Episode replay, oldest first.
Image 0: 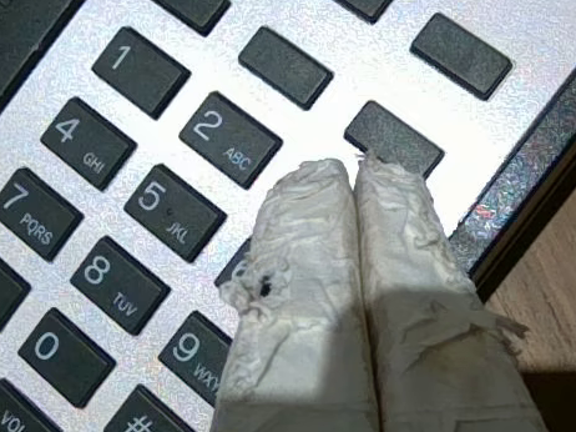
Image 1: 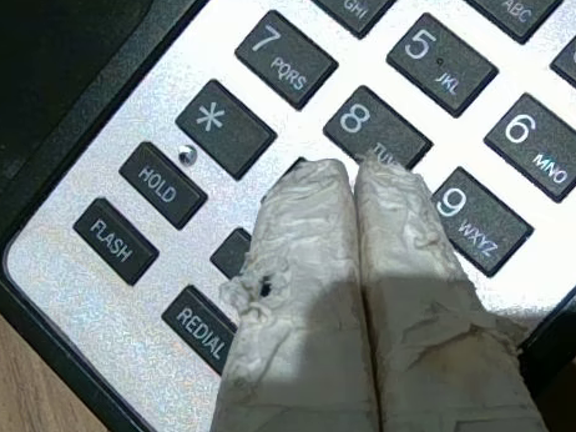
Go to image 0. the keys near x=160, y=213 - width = 10 millimetres.
